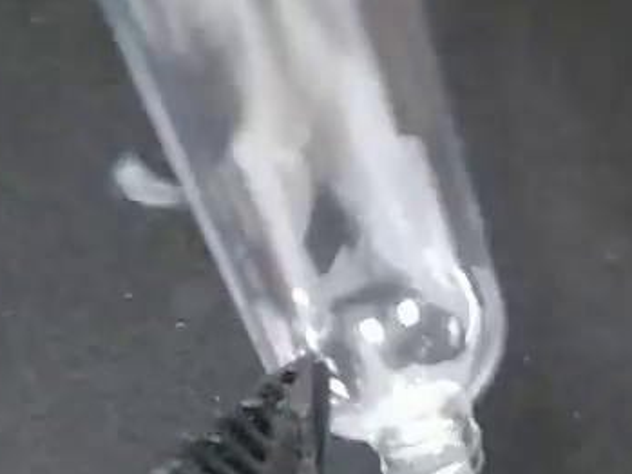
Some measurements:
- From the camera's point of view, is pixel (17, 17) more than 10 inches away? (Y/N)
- N
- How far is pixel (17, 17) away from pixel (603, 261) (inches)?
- 5 inches
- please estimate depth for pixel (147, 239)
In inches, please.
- 6 inches
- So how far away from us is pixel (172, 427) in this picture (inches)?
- 7 inches
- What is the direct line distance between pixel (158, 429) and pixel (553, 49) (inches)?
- 4 inches
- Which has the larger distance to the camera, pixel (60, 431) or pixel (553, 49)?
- Pixel (60, 431)
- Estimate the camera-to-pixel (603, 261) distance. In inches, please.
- 6 inches
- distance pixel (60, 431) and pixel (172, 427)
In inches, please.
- 1 inch
